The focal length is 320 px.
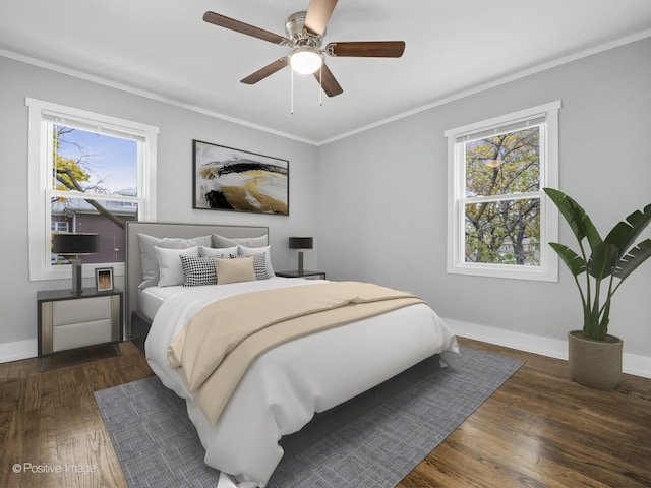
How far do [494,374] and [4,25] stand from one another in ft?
15.5

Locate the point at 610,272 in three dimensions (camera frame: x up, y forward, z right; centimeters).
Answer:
(-21, 232, 209)

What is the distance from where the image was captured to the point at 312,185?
5.27 metres

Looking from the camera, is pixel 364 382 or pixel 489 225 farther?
pixel 489 225

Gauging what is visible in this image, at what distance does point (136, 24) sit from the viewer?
241 cm

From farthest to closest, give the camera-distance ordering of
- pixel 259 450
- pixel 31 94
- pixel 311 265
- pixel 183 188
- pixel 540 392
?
pixel 311 265, pixel 183 188, pixel 31 94, pixel 540 392, pixel 259 450

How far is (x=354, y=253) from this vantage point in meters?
4.76

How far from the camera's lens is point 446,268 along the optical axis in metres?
3.71

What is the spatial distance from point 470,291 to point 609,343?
1319 mm

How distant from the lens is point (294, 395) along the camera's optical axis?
1.51 m

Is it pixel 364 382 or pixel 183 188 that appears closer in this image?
pixel 364 382

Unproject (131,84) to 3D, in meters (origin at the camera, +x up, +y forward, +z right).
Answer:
(1.69, 3.36, -2.06)

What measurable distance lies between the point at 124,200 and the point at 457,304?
389 cm

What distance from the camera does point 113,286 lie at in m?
3.10

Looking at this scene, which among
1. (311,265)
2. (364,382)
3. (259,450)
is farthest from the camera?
(311,265)

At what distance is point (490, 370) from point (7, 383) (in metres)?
3.75

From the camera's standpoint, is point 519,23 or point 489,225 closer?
point 519,23

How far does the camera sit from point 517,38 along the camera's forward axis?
2.57 m

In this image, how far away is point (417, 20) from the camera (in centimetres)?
237

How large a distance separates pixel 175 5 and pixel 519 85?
313cm

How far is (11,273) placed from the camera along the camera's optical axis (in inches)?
111

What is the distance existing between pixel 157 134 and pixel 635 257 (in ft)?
14.8

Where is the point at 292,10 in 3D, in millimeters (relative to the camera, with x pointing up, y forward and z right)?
(1666, 2258, -236)
